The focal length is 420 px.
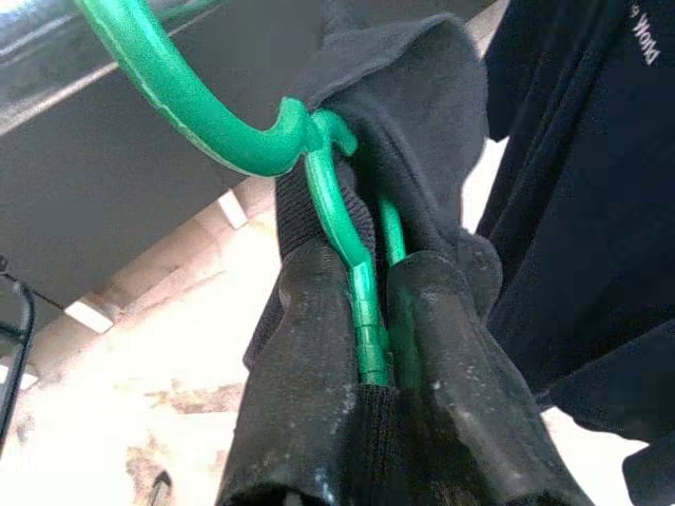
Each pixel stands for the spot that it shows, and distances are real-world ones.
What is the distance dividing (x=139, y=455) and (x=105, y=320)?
1.003 feet

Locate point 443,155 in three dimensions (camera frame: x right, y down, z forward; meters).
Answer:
(0.030, -0.029, 0.123)

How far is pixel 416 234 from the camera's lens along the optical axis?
10.6 centimetres

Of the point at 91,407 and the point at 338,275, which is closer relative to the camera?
the point at 338,275

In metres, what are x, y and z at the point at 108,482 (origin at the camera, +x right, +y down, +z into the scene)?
(-0.448, 0.441, 0.830)

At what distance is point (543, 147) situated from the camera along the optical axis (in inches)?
14.90

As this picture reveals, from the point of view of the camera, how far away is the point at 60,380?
0.96 m

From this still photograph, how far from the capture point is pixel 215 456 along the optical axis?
818mm

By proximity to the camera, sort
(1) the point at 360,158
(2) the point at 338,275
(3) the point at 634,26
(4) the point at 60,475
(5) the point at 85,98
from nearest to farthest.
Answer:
(2) the point at 338,275
(1) the point at 360,158
(3) the point at 634,26
(5) the point at 85,98
(4) the point at 60,475

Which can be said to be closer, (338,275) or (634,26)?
(338,275)

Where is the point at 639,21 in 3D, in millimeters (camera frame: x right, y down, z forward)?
(195, -152, 276)

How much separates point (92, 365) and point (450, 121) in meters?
1.07

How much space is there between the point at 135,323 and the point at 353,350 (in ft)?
3.48

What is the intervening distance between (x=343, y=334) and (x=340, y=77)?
58mm

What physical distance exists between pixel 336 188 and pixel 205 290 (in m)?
0.98

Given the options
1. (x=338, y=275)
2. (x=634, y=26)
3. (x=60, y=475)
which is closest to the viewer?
(x=338, y=275)

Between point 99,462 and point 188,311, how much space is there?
34.2cm

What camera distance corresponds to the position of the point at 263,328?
3.93 inches

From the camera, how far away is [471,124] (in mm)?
128

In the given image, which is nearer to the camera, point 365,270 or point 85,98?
point 365,270

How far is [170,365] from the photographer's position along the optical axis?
93.1 cm

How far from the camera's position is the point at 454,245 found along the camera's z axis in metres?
0.11

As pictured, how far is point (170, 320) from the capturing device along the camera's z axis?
0.99m
